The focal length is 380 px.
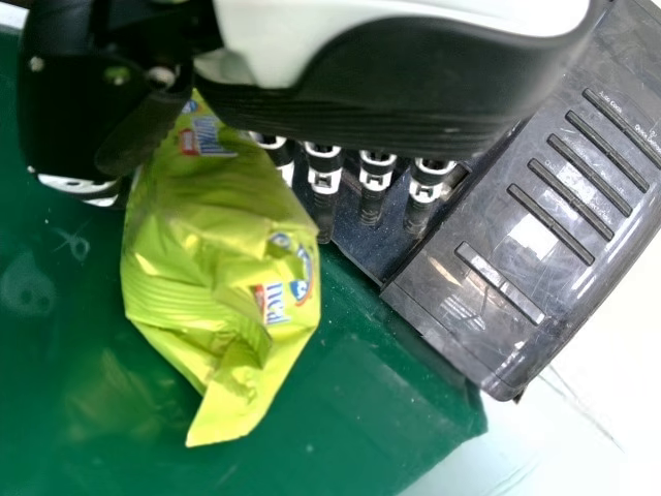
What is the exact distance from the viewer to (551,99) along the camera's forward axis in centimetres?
19.1

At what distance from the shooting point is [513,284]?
198 mm

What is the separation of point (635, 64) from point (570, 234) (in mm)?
114

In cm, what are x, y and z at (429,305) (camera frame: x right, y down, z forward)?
(4.8, 4.7, 21.1)

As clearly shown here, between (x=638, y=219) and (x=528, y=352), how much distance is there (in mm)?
103

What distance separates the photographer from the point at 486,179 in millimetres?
203

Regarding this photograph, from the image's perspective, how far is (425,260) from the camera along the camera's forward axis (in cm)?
21.1

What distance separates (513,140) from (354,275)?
0.136 m

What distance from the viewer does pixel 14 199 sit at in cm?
9.4

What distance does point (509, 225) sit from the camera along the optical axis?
0.199 m

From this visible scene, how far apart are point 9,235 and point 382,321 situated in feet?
0.650

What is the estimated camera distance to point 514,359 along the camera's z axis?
0.199 metres

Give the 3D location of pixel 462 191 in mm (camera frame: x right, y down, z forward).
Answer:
(71, -19, 223)

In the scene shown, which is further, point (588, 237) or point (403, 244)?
point (403, 244)

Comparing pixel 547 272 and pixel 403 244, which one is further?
pixel 403 244

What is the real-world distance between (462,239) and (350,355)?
0.091 m

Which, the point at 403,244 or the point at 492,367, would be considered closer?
the point at 492,367

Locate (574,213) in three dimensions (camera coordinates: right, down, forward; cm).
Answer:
(12.9, -0.6, 18.9)

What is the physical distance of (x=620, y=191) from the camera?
0.181 metres

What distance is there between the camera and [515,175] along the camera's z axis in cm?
19.8

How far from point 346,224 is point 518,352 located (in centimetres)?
13.9
